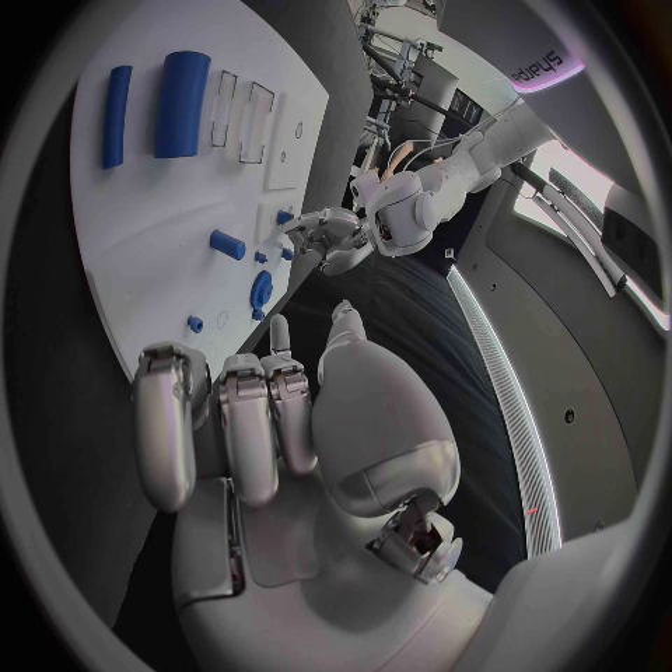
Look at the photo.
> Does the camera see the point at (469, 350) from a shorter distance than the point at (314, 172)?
Nope.
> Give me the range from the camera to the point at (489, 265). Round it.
1.9 m.
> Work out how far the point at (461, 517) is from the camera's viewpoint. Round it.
0.6 m.
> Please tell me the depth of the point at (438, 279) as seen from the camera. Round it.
2.6 m.
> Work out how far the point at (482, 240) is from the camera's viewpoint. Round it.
2.2 m.
